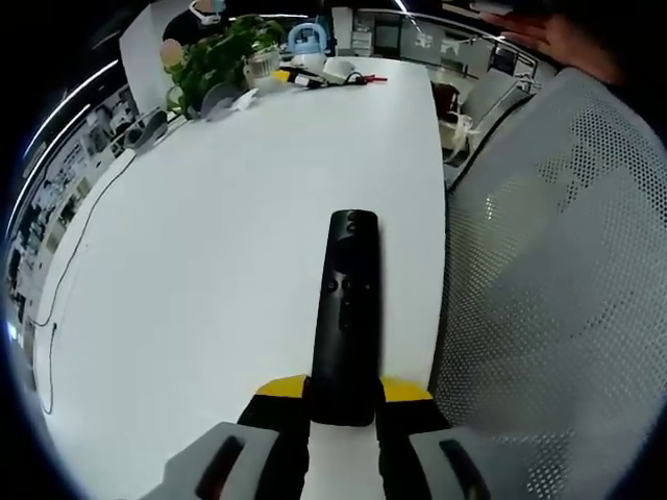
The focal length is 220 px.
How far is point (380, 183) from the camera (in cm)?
20.5
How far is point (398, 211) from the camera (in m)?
0.186
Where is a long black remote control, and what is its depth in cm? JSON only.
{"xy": [344, 385], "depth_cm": 9.9}
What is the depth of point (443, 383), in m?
0.126
